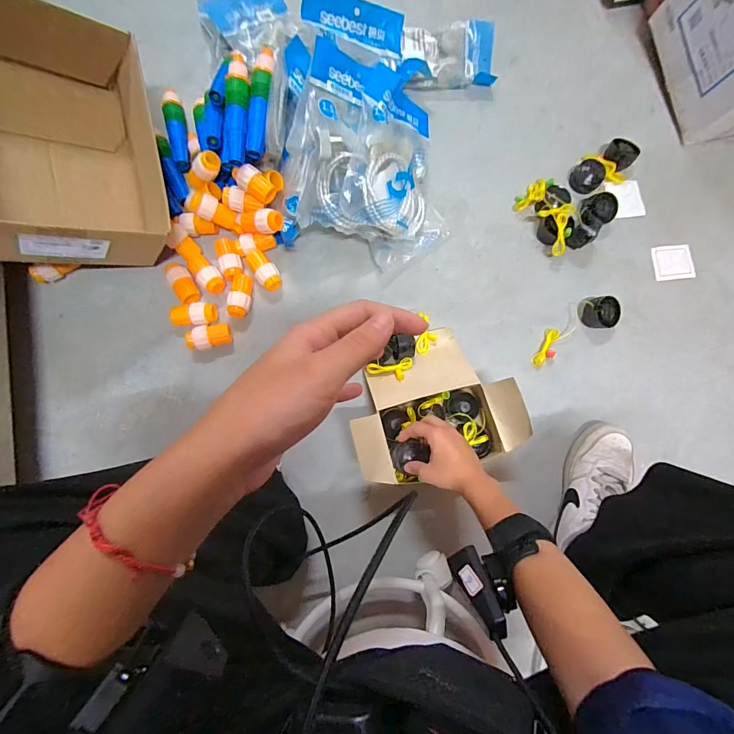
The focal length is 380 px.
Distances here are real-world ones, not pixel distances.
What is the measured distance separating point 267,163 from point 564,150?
1.677 ft

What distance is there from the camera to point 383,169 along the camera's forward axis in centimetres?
56.7

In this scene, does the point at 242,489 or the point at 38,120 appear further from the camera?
the point at 38,120

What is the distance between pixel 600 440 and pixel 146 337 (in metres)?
0.71

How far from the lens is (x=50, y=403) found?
581 mm

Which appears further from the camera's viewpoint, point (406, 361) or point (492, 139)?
point (492, 139)

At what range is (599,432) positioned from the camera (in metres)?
0.57

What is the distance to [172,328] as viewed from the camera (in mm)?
605

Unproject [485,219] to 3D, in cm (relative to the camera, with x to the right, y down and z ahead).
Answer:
(20.4, -25.4, 65.7)

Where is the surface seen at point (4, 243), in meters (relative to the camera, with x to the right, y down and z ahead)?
(-0.429, -0.146, 0.453)

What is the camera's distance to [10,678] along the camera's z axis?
0.438 feet

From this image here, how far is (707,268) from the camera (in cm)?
64.6

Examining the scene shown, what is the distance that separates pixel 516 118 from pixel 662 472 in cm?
61.6

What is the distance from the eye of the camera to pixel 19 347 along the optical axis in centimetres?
55.5

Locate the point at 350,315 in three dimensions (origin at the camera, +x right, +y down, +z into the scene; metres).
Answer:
(-0.009, -0.028, 0.203)

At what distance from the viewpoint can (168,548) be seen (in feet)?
0.52

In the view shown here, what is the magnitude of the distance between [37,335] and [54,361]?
0.160ft

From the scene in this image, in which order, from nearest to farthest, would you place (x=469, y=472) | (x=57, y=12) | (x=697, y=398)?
(x=469, y=472) < (x=57, y=12) < (x=697, y=398)

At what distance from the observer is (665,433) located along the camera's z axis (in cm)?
61.9

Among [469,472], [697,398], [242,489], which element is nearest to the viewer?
[242,489]

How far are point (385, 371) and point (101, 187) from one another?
0.51 m

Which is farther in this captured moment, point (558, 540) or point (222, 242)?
point (222, 242)

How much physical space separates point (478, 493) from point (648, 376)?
1.422ft
